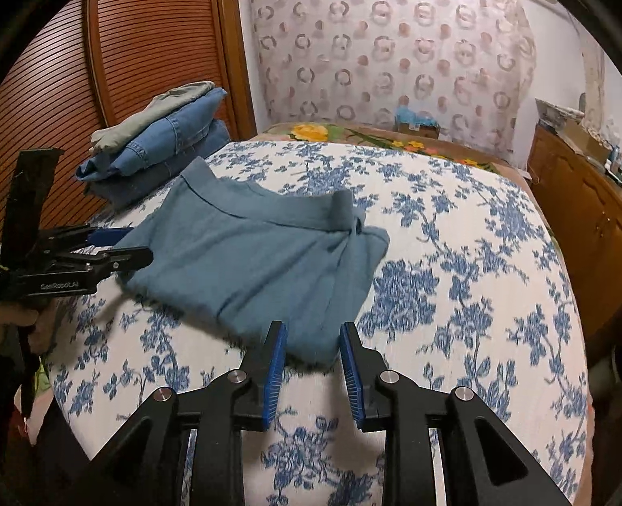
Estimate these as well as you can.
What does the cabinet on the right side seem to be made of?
It appears to be made of brown wood.
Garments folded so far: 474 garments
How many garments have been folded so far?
474 garments
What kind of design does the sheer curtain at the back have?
It has rows of ring shapes and dots scattered across it.
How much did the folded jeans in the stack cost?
Can't tell from the photo.
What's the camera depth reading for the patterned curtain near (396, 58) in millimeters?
1538
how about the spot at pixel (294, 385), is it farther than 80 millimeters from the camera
yes
